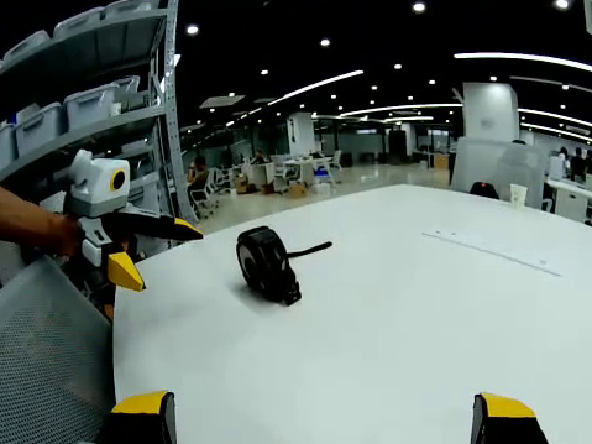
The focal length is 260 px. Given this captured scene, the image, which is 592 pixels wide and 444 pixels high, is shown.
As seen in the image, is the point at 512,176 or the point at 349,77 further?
the point at 349,77

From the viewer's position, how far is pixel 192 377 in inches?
8.05

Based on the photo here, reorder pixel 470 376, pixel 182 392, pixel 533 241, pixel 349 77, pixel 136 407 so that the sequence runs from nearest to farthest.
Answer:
pixel 136 407, pixel 470 376, pixel 182 392, pixel 533 241, pixel 349 77

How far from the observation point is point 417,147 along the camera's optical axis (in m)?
5.22

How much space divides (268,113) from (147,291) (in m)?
6.11

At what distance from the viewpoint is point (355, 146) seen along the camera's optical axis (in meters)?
5.52

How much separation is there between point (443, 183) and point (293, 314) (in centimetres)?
485.5

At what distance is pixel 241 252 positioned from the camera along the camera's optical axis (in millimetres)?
358

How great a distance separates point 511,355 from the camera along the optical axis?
0.522 ft

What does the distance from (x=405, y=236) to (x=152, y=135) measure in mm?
1461

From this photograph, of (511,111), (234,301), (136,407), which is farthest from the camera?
(511,111)

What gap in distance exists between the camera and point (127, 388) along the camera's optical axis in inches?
7.42

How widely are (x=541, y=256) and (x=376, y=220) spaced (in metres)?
0.39

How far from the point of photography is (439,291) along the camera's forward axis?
0.945 feet

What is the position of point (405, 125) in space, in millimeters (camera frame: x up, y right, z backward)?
(2246, 2347, -5209)

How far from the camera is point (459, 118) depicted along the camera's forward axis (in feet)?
15.63

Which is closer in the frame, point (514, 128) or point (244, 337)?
point (244, 337)

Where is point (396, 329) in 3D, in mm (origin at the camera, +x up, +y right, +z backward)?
(-108, 101, -235)

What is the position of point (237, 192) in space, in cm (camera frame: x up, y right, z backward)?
(65.6, -124.4, -551.5)

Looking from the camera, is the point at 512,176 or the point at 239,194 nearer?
the point at 512,176

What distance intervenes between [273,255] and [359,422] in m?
0.21

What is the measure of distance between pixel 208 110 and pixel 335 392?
6.53m

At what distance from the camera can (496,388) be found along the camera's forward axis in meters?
0.13
